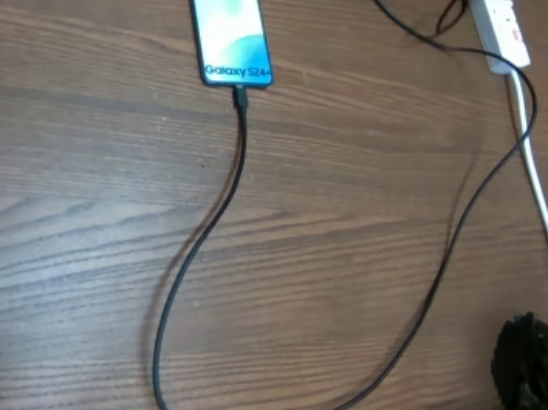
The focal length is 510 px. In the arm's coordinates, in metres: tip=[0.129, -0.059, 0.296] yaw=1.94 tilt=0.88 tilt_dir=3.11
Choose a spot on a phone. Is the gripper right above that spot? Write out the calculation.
Phone: at (236, 61)
Spot straight below the gripper: (44, 341)
Offset right in the image ≈ 0.144 m
Offset up in the image ≈ 0.261 m
Image right, in the arm's axes = (cos(yaw), sin(yaw)) = (cos(1.94), sin(1.94)) = (-0.361, 0.933)
Image up, in the arm's axes = (-sin(yaw), cos(yaw)) = (-0.933, -0.361)
Move = offset right × image right + offset up × image up = 0.144 × (-0.361, 0.933) + 0.261 × (-0.933, -0.361) = (-0.295, 0.040) m
Target = tip + move = (0.129, -0.059) + (-0.295, 0.040) = (-0.166, -0.019) m
Distance to move = √((-0.295)² + 0.040²) = 0.298 m
Lined up (within 0.02 m)? 0.298 ≥ 0.02, so no
